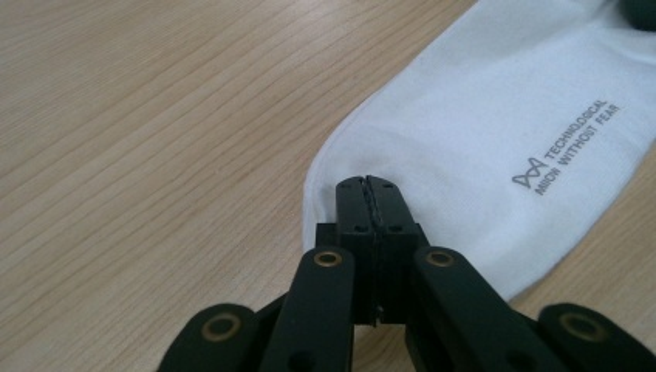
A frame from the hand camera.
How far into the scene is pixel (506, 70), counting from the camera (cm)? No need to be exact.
12 cm
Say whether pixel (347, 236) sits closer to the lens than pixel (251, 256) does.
yep
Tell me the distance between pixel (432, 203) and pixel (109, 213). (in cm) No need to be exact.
12 cm
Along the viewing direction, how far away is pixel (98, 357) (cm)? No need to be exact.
11 cm
